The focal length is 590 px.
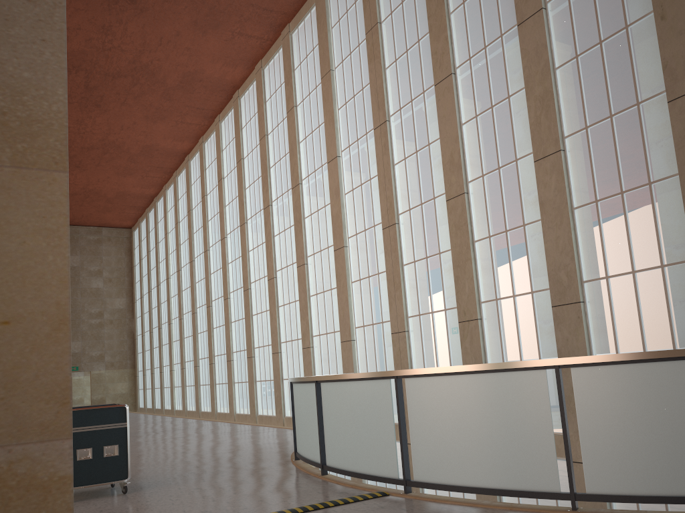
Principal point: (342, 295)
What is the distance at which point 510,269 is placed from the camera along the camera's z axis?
15.0 m

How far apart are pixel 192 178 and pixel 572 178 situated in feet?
102

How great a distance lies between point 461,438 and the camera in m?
7.76

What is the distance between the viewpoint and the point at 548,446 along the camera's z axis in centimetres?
704

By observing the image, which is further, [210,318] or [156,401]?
[156,401]

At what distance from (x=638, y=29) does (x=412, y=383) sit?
9.07 meters

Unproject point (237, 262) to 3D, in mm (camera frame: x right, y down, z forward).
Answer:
(-5711, -1807, 32293)

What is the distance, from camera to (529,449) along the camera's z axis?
7.17 meters

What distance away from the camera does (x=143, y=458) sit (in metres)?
15.2

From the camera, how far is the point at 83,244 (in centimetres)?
5559

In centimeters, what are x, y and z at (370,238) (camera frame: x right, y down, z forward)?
(99, -198, 2068)

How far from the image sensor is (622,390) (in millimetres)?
6671

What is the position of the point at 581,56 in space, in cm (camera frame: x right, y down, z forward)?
(532, -532, 1317)

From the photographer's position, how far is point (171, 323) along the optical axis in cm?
4454

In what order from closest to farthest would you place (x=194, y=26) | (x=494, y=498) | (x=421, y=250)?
(x=494, y=498), (x=421, y=250), (x=194, y=26)

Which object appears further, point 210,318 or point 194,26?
point 210,318

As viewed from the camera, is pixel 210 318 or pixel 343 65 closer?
pixel 343 65

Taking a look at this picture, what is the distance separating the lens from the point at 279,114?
2749 cm

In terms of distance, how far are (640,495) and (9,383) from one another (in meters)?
6.28

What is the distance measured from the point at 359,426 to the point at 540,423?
3.12m

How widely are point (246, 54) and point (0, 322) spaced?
2702 cm

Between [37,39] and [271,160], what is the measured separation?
24018 mm

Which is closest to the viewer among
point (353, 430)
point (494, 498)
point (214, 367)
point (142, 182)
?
point (353, 430)
